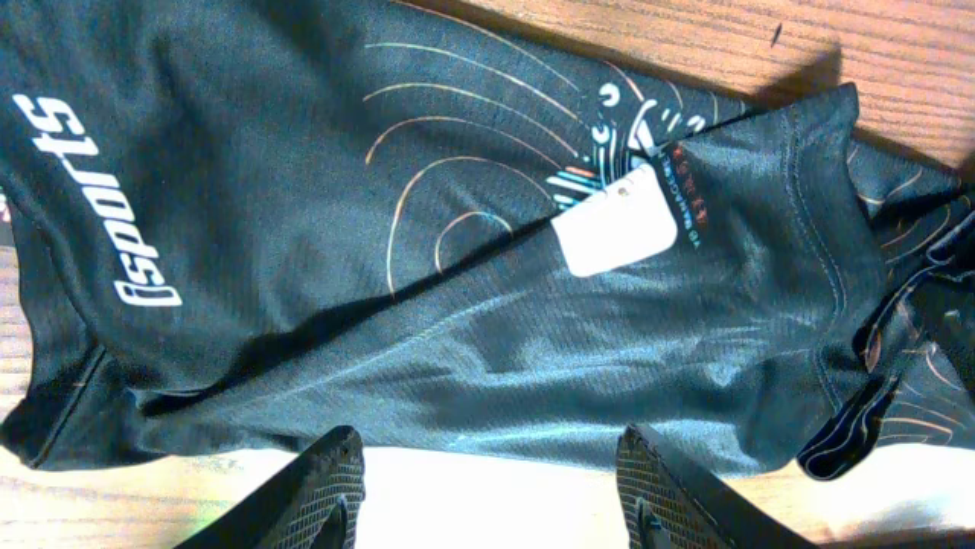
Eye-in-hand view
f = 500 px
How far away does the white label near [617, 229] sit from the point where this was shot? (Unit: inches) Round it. around 6in
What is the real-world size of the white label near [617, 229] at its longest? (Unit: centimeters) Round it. around 4cm
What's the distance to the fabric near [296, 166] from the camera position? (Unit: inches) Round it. around 5in
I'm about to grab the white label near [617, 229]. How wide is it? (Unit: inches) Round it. around 1in
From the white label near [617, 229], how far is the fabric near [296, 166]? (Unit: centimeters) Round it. around 10cm
